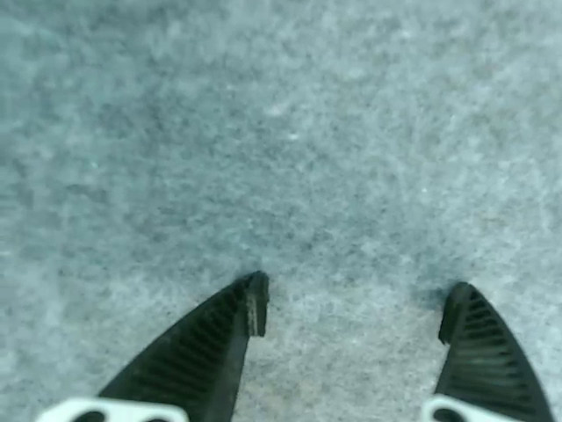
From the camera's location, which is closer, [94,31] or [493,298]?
[94,31]

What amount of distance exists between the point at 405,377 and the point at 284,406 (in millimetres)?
40

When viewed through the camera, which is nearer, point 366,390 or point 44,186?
point 44,186

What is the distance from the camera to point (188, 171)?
0.102 meters

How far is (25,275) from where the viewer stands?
0.368 feet

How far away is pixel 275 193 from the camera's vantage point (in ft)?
0.342

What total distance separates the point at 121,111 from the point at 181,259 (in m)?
0.042

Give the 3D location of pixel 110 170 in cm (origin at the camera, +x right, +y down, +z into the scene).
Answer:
(-4.6, -1.0, 10.2)

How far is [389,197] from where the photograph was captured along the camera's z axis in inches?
4.13

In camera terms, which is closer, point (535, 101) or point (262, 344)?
point (535, 101)

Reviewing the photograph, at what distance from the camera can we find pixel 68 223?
107 mm

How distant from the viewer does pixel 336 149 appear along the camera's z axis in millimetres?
101

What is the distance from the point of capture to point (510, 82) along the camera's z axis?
96 mm

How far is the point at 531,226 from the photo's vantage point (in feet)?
0.355

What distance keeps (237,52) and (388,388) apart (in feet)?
0.356

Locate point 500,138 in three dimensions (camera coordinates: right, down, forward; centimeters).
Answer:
(5.3, -1.8, 10.0)

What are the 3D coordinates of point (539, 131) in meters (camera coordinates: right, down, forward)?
(0.063, -0.020, 0.100)

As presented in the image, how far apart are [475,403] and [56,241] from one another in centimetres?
10.8

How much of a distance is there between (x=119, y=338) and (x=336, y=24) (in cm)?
10.6

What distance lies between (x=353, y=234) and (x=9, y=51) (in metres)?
0.096

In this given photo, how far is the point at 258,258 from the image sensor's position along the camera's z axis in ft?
0.363
